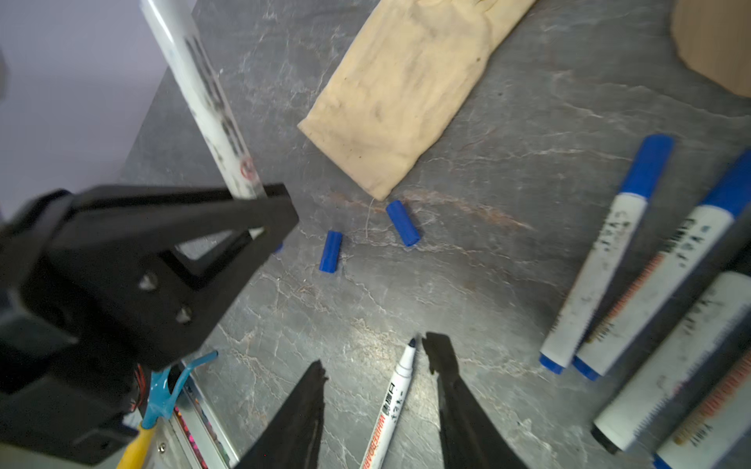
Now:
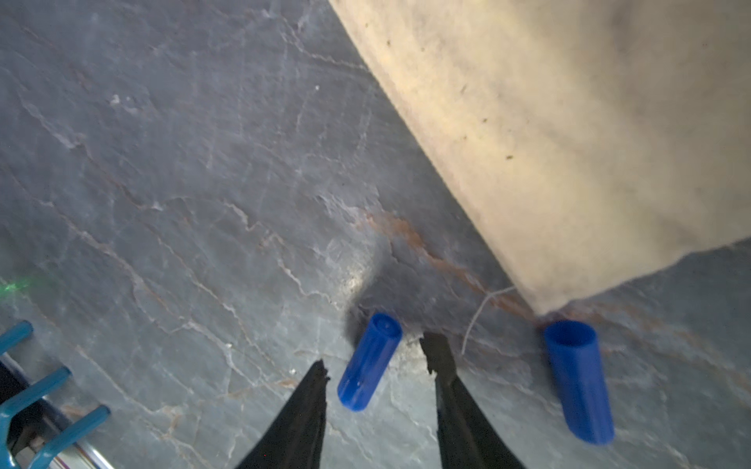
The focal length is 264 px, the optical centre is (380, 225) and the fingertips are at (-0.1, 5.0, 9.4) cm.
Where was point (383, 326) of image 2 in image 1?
[335, 233]
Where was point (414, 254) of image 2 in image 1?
[343, 204]
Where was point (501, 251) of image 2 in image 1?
[364, 187]
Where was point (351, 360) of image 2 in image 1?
[324, 253]
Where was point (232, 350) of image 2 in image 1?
[279, 281]
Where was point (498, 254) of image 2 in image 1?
[364, 188]
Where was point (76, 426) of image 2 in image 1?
[191, 365]
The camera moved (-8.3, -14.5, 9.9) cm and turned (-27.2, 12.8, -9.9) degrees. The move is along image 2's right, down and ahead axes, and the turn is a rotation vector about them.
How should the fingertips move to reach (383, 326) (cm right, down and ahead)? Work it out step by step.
Same point in image 1: (335, 233)
Lens distortion: small
Without the rotation = (335, 233) rotated by (27.2, -12.8, 9.9) degrees = (272, 79)
Disparity in y = 79 - 326 = -247 px
Pixels from centre = 79 - 225 = -146 px
Depth = (focal length * move down - pixels from centre * move ahead) / disparity = (264 * (-14.5) - (-146) * 9.9) / (-247) = (-3828 - (-1445.4)) / (-247) = -2382.6 / (-247) = 9.6 cm
Right of the camera ~ 0.1 cm
Down from the camera ~ 3.5 cm
Offset = (right, down, depth) - fingertips = (0.1, 3.5, 9.6) - (-0.1, 5.0, 9.4) = (0.2, -1.5, 0.2) cm
Between the fingers? maybe
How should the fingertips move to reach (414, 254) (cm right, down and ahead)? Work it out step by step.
Same point in image 1: (343, 204)
Lens distortion: small
Without the rotation = (343, 204) rotated by (27.2, -12.8, 9.9) degrees = (284, 41)
Disparity in y = 41 - 254 = -213 px
Pixels from centre = 41 - 225 = -184 px
Depth = (focal length * move down - pixels from centre * move ahead) / disparity = (264 * (-14.5) - (-184) * 9.9) / (-213) = (-3828 - (-1821.6)) / (-213) = -2006.4 / (-213) = 9.4 cm
Right of the camera = (x - centre x) * depth / focal length = (414 - 380) * 9.4 / 264 = 1.2 cm
Down from the camera = (y - centre y) * depth / focal length = (254 - 225) * 9.4 / 264 = 1.0 cm
Offset = (right, down, depth) - fingertips = (1.2, 1.0, 9.4) - (-0.1, 5.0, 9.4) = (1.3, -4.0, 0.0) cm
Between the fingers? no
